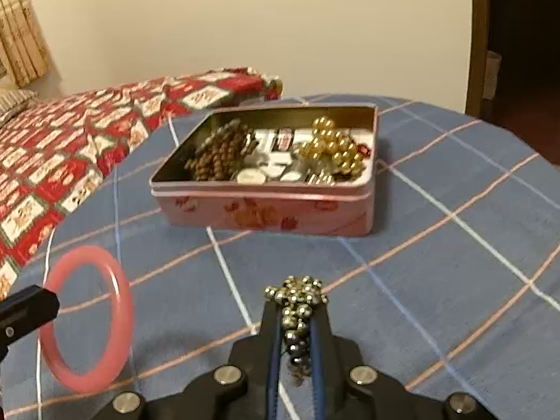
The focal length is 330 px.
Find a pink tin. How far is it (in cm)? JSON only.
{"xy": [274, 206], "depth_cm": 25.3}
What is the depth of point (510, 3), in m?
1.656
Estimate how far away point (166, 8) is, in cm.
141.8
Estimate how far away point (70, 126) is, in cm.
66.6
